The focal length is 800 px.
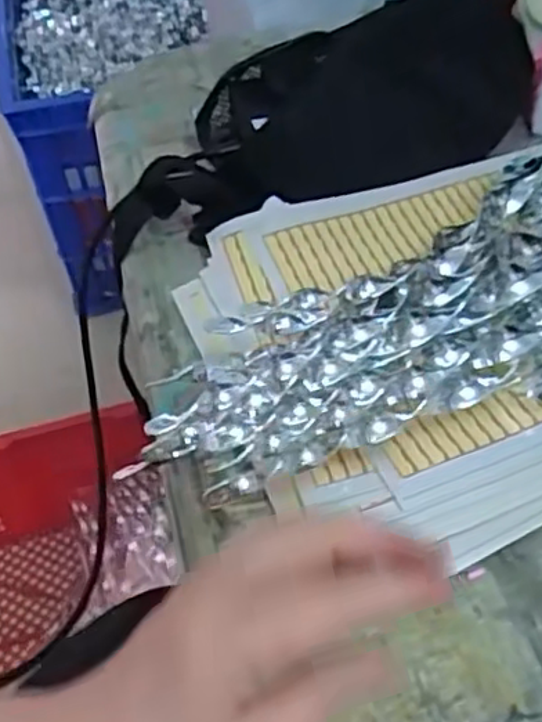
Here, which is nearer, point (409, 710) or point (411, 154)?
point (409, 710)

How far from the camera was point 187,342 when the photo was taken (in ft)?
1.561

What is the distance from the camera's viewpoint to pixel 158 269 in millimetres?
518

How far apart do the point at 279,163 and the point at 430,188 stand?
0.105m

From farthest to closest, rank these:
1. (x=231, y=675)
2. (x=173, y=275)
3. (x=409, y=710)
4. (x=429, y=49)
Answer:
1. (x=429, y=49)
2. (x=173, y=275)
3. (x=409, y=710)
4. (x=231, y=675)

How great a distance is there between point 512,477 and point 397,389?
2.81 inches

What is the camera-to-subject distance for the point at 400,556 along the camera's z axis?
0.266 meters

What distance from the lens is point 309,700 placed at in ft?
0.819

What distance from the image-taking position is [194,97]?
65.8cm

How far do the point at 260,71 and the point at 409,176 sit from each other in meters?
0.133

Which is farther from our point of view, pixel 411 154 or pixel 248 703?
pixel 411 154

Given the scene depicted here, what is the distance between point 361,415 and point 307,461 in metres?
0.035

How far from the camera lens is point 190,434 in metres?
0.374

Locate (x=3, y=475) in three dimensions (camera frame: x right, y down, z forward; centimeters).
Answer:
(-34.3, 14.5, 105.1)

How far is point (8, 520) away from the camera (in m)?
1.108

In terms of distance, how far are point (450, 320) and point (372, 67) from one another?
228mm

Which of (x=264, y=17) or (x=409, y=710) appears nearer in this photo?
(x=409, y=710)

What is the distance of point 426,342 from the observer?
40.6 centimetres

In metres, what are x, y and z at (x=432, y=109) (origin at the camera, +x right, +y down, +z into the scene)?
(0.112, -0.175, 0.549)

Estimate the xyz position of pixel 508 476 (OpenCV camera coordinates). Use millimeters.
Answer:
(116, 56, 393)

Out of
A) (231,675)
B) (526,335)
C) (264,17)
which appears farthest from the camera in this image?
(264,17)

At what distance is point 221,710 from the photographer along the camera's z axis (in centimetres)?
24.0

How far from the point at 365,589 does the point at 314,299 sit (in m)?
0.202
